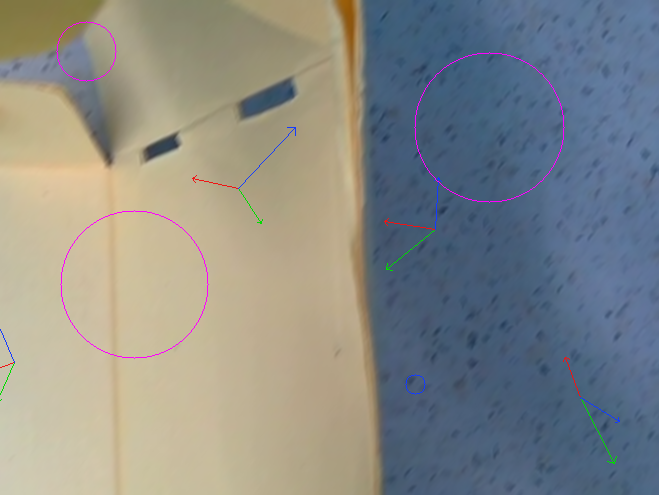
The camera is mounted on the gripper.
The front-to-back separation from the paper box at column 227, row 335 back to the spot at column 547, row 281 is 1.7 inches.
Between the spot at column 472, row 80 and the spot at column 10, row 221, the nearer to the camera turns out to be the spot at column 10, row 221.
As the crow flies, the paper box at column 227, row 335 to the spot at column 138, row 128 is 2.6 inches.
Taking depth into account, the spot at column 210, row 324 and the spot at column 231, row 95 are 2.4 inches apart.
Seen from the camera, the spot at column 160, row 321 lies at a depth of 7.0 inches.
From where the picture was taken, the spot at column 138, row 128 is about 7.3 inches away.
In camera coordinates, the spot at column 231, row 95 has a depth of 6.8 inches.
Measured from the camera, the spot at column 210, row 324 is 6.8 inches away.
